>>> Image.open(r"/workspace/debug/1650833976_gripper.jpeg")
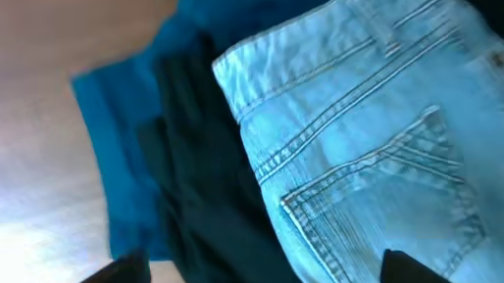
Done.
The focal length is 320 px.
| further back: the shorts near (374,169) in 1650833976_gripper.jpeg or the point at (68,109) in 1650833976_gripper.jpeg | point at (68,109) in 1650833976_gripper.jpeg |
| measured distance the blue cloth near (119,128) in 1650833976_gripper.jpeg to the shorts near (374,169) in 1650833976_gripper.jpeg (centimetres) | 20.8 |
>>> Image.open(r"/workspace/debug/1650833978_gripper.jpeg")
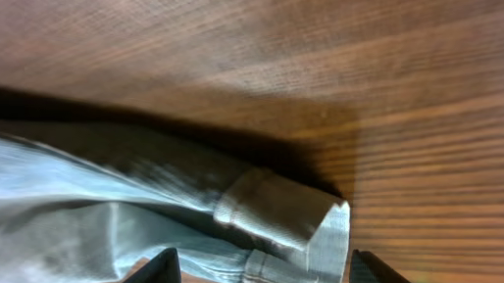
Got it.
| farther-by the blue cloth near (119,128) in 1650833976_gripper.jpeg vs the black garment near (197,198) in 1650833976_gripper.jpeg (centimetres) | 5.1 |
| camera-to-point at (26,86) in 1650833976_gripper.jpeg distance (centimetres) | 29.6 |
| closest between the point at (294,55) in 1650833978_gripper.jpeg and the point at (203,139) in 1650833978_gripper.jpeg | point at (294,55) in 1650833978_gripper.jpeg |
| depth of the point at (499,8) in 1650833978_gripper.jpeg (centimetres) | 7.0 |
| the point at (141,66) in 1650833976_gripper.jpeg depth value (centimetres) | 27.8 |
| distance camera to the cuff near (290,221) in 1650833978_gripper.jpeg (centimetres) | 11.1 |
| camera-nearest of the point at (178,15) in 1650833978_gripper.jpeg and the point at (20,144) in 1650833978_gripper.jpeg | point at (178,15) in 1650833978_gripper.jpeg |
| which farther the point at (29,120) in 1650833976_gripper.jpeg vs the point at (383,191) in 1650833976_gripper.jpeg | point at (29,120) in 1650833976_gripper.jpeg |
